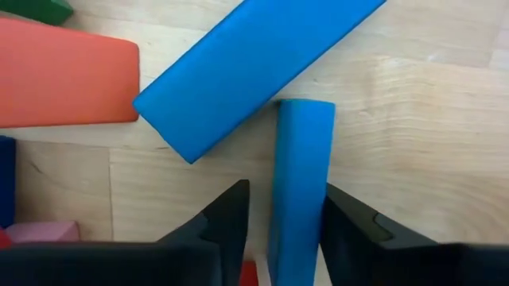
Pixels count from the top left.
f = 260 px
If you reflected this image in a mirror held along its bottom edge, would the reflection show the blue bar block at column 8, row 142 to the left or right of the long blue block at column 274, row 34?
left
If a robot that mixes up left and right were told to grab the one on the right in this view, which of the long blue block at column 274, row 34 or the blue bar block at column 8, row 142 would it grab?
the blue bar block
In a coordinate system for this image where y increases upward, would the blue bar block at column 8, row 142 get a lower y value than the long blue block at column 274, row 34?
yes
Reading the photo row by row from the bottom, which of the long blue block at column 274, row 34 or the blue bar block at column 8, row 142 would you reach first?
the blue bar block
